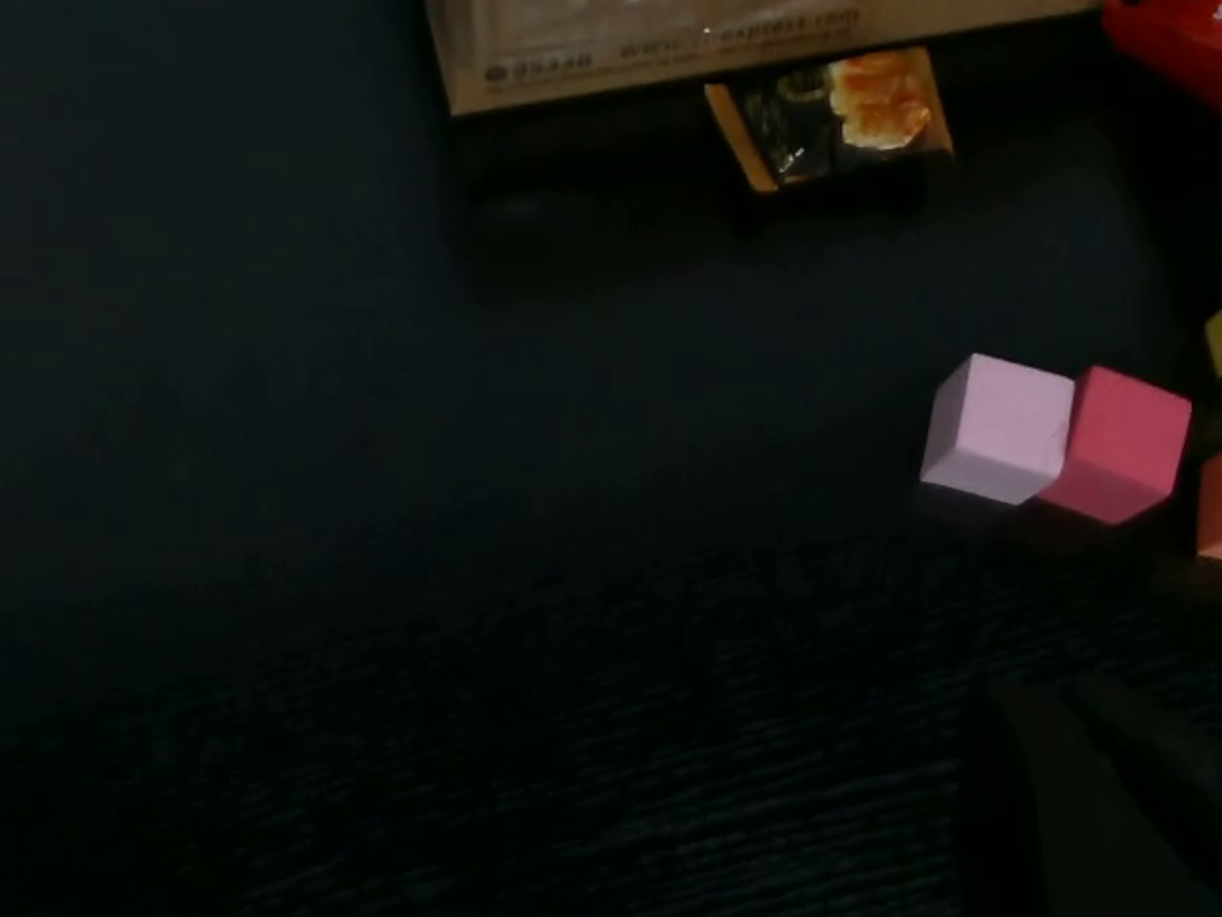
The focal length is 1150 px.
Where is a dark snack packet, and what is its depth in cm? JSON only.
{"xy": [804, 125], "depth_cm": 43.9}
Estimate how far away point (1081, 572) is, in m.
0.405
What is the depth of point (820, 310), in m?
0.430
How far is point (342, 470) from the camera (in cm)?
39.4
